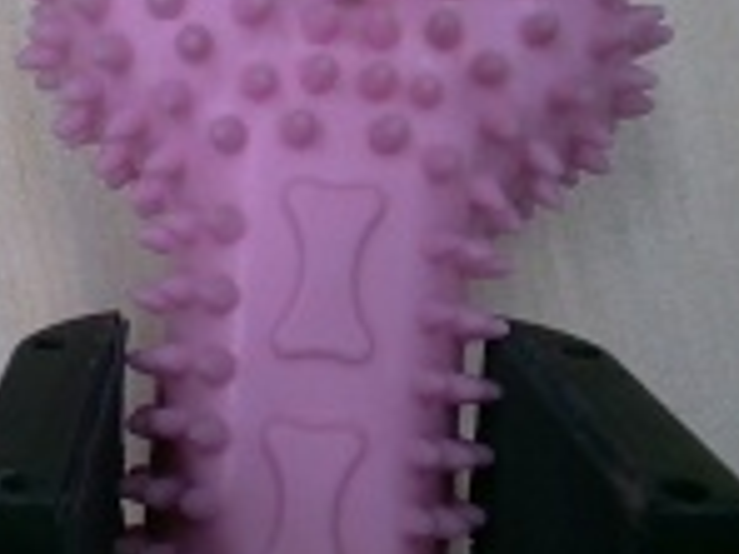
camera depth of the pink spiky bone-shaped toy near (337, 192) (metres) = 0.079
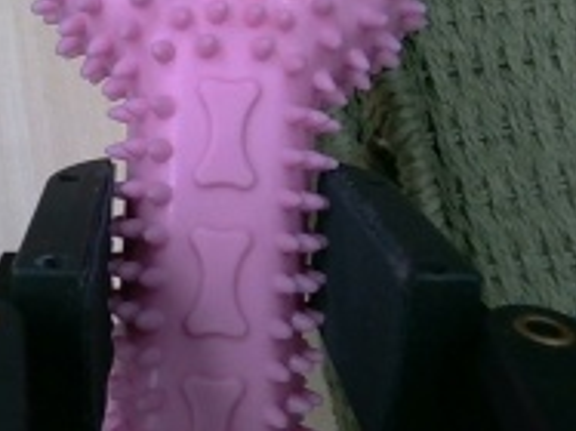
camera depth of the pink spiky bone toy near (220, 164) (metres) = 0.076
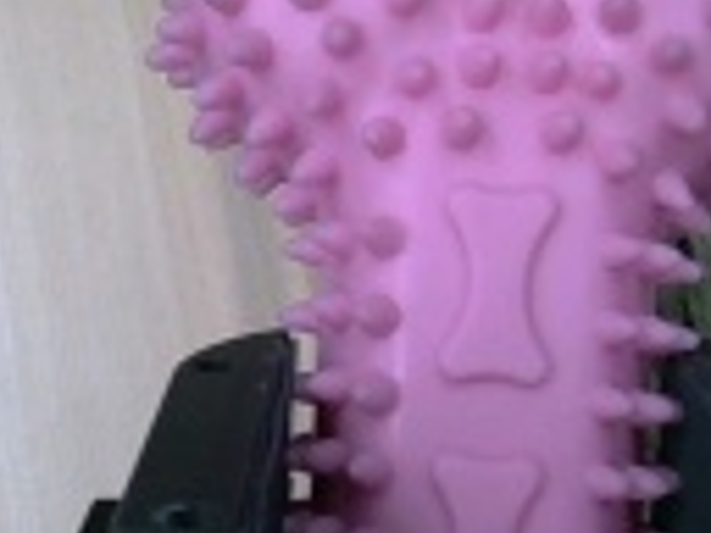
camera depth of the point at (252, 108) (metres) = 0.081
